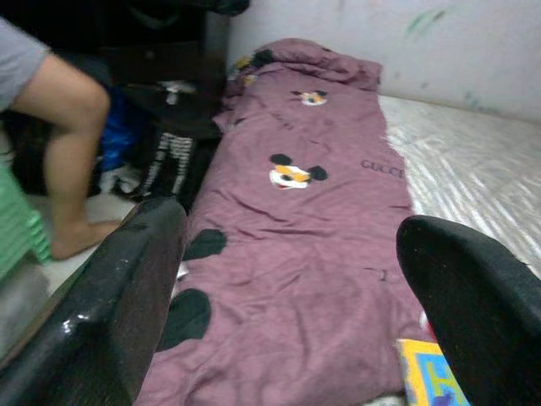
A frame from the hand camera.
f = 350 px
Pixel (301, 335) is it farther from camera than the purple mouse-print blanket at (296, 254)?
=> No
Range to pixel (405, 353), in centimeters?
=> About 42.3 cm
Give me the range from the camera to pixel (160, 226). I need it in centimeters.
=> About 7.8 cm
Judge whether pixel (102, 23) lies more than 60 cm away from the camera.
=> Yes
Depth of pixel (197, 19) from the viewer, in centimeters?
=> About 94.0 cm
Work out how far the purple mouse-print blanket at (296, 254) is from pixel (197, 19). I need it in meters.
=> About 0.750 m
